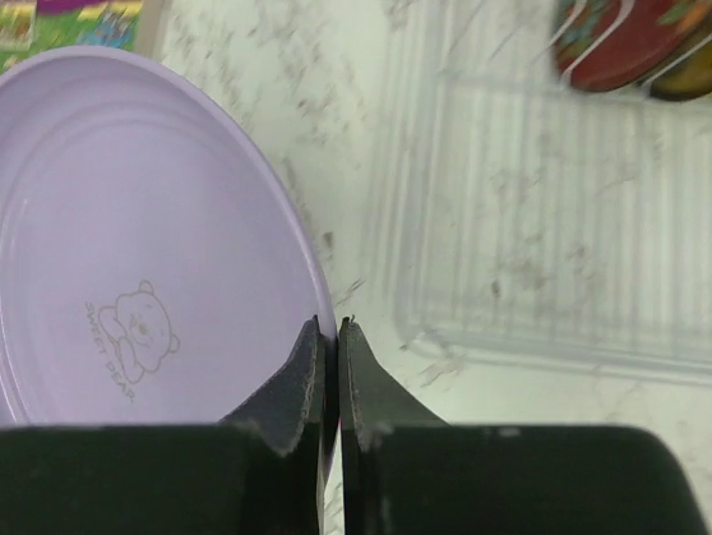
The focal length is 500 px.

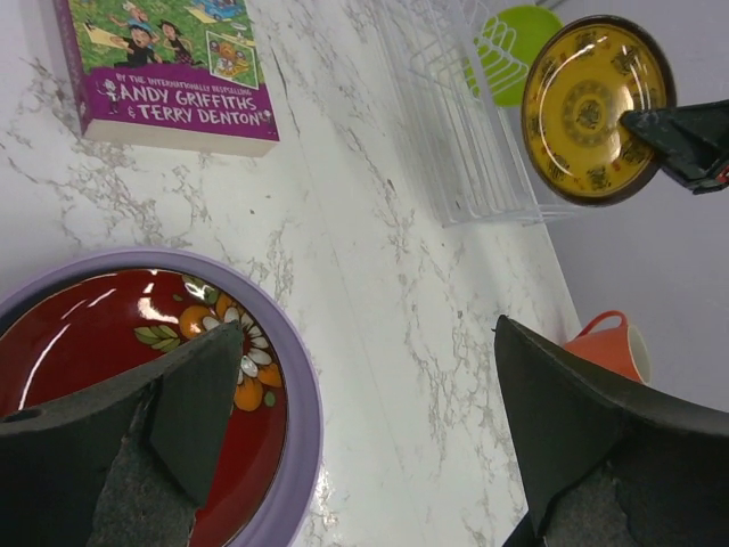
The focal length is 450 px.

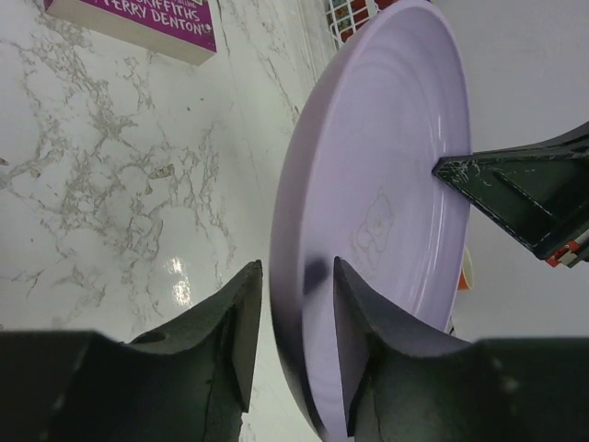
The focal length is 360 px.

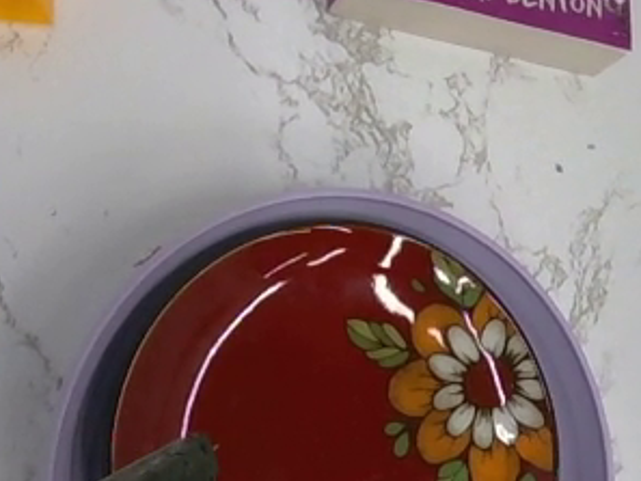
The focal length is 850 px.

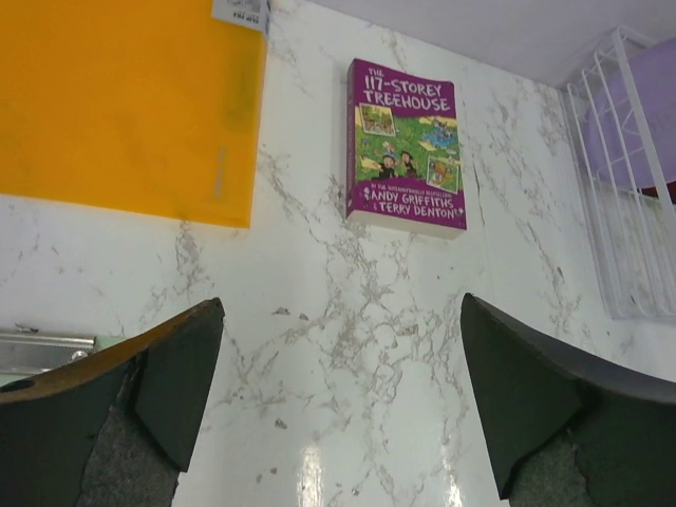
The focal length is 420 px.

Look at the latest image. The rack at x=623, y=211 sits 610 millimeters from the camera.
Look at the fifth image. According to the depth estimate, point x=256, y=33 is 436 millimeters from the camera.
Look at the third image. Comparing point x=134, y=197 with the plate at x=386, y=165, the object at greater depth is point x=134, y=197.
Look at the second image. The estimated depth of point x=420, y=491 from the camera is 381 millimeters.
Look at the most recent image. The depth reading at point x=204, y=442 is 306 millimeters.
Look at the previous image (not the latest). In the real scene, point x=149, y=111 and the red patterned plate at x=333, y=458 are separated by 132 millimeters, point to point.
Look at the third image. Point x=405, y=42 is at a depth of 163 millimeters.
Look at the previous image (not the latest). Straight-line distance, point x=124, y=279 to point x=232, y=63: 88 millimeters.
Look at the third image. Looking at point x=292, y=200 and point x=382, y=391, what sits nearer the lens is point x=382, y=391.
